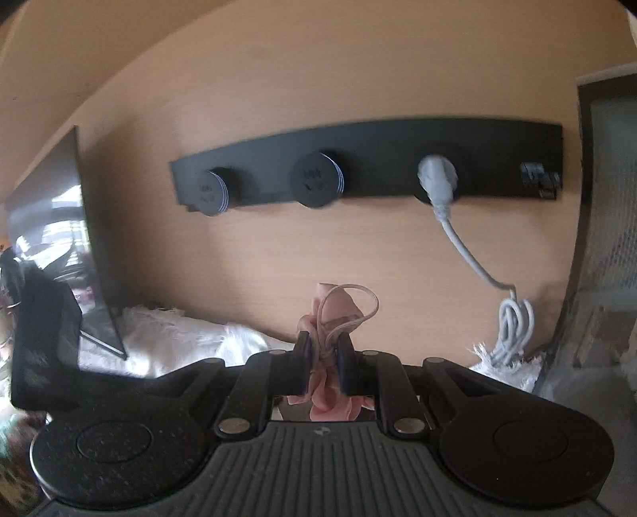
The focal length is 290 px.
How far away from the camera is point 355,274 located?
37.8 centimetres

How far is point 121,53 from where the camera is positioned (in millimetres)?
314

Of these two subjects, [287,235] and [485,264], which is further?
[287,235]

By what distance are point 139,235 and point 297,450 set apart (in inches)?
22.06

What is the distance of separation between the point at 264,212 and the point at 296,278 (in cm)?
10.0

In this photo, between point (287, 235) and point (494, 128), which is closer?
point (494, 128)

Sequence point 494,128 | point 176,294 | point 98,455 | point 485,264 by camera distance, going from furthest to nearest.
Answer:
1. point 176,294
2. point 485,264
3. point 494,128
4. point 98,455

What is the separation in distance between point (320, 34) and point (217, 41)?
0.481ft

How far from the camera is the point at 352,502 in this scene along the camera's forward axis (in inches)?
1.45

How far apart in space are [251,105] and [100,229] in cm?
46.4

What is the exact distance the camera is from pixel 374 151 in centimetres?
29.4

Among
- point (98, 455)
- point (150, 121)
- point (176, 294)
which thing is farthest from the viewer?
point (176, 294)

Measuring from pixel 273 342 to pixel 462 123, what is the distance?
0.392 metres

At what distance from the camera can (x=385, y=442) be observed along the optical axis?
2.04 inches

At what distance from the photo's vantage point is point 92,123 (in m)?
0.423

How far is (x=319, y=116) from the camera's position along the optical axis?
0.304m

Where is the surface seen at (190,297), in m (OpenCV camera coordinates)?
(-0.235, 0.055, 0.498)

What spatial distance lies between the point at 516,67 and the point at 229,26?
1.139ft

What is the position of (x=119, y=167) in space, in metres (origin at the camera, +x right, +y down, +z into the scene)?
(-0.375, -0.185, 0.439)

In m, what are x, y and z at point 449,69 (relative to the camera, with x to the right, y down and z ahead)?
(0.131, -0.202, 0.235)

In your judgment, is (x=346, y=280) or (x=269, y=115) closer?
(x=269, y=115)

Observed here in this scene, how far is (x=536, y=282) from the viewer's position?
28.9 cm

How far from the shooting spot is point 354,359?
94 mm
